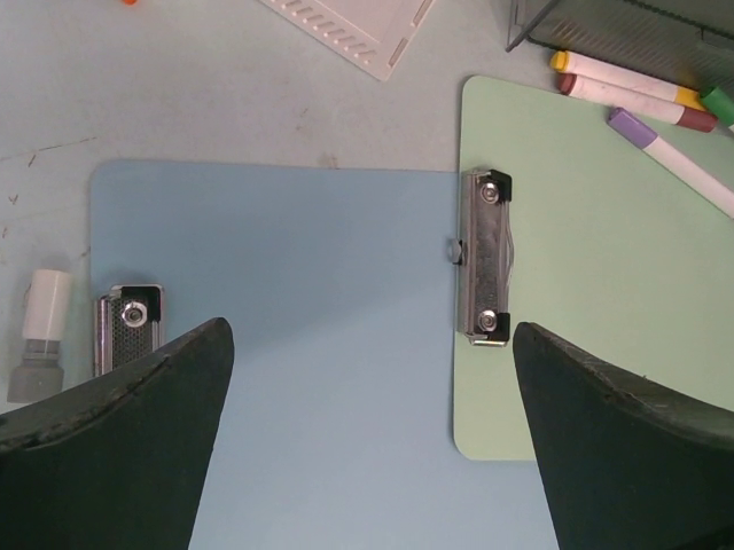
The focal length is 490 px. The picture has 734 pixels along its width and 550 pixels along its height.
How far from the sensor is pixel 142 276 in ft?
0.75

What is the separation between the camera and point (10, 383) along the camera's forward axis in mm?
196

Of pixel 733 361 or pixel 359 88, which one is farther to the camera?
pixel 733 361

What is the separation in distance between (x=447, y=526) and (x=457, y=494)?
0.02 m

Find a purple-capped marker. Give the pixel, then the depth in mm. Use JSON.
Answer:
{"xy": [678, 164], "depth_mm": 316}

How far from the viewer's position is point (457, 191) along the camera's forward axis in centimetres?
27.9

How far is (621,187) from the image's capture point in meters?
0.31

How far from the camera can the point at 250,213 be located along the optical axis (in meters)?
0.25

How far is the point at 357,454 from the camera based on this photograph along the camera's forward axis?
24.3 centimetres

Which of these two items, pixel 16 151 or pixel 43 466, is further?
pixel 16 151

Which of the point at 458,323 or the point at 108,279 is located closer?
the point at 108,279

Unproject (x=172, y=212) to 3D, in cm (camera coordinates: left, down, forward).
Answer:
(9.2, -3.0, 23.6)

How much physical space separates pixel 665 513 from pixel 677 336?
281mm

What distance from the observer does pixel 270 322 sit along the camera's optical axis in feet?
0.79

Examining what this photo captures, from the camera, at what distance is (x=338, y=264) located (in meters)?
0.25

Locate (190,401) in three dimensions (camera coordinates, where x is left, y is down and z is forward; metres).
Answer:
(0.042, 0.031, 0.119)

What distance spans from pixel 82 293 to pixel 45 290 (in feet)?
0.05

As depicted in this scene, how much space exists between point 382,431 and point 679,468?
19.0 centimetres
